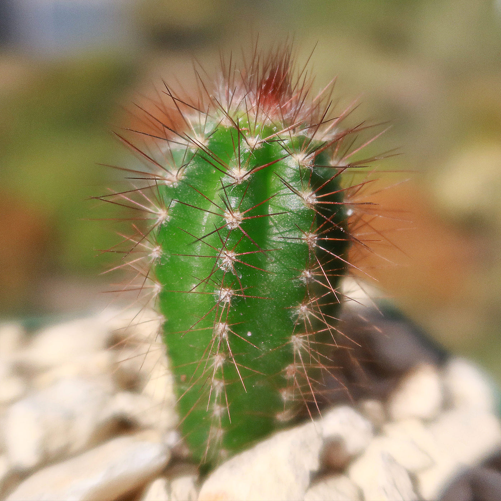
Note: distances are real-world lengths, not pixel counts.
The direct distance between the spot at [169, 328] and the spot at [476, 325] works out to 0.060 m.
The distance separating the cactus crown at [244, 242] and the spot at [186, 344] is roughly 0.015 m.
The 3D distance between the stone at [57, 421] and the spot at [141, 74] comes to 0.059 m.
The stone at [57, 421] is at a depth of 0.071 m.
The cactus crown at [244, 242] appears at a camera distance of 0.059 m.
